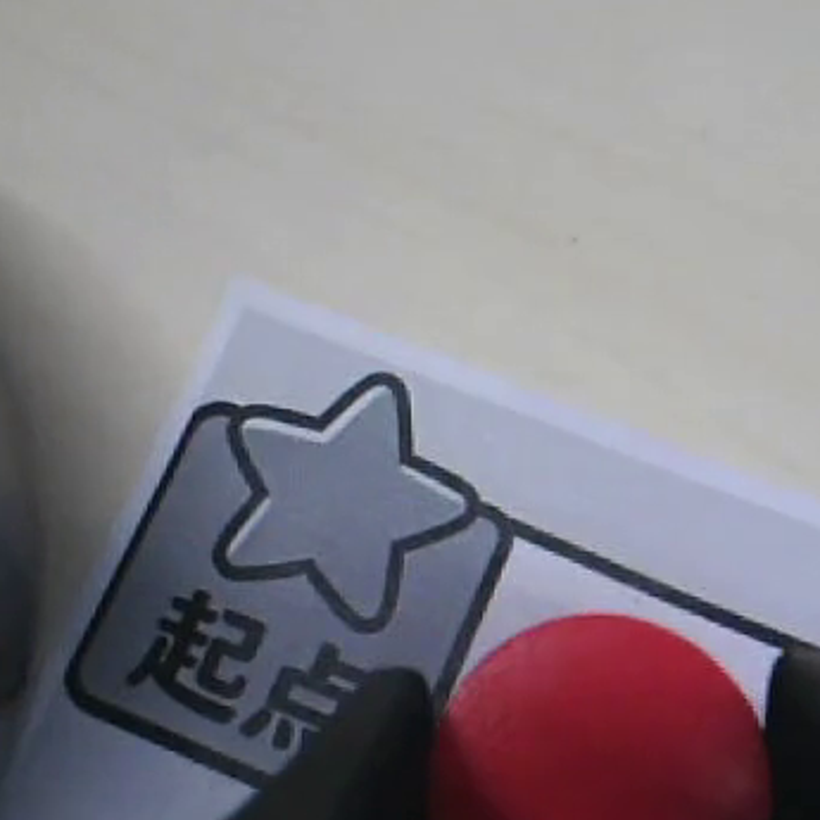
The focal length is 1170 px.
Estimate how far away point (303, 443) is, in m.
0.18
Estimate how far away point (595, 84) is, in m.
0.19
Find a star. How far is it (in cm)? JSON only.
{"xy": [345, 497], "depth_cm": 17.5}
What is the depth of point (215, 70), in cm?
19.1
